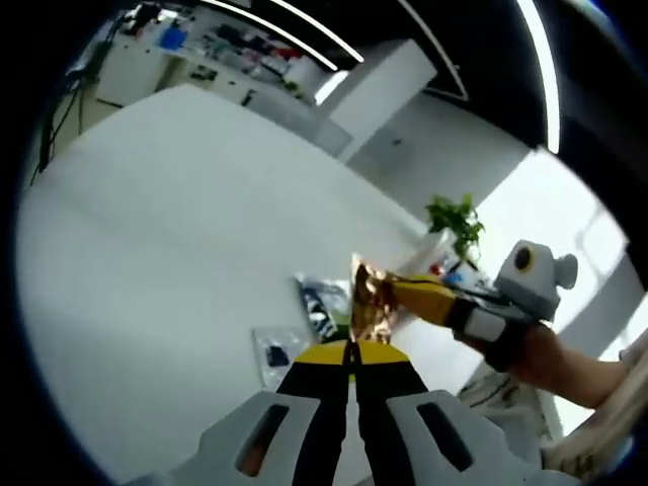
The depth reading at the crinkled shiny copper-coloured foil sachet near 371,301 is fifteen centimetres.
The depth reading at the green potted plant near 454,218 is ninety-seven centimetres.
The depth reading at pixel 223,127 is forty-six centimetres.
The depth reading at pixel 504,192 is one hundred ninety-one centimetres.
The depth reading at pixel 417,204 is two hundred sixty-five centimetres.
